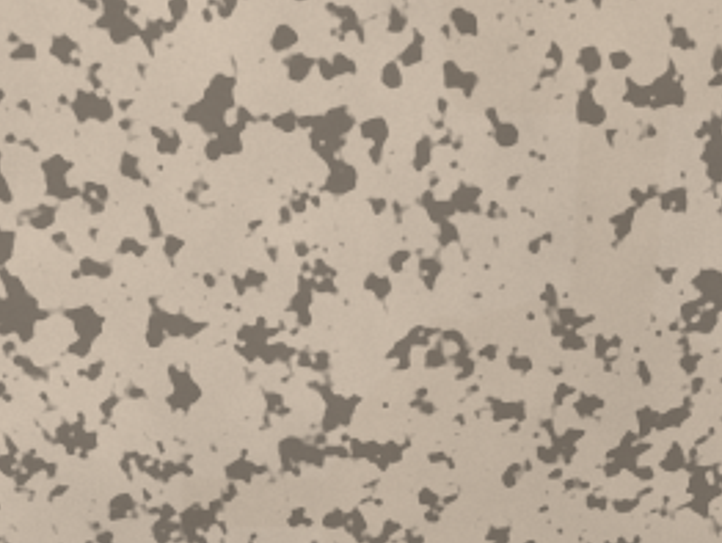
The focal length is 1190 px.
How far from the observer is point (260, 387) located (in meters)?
0.230

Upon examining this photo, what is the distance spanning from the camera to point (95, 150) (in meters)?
0.220

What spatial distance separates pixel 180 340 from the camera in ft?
0.746

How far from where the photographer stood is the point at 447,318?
0.231 m
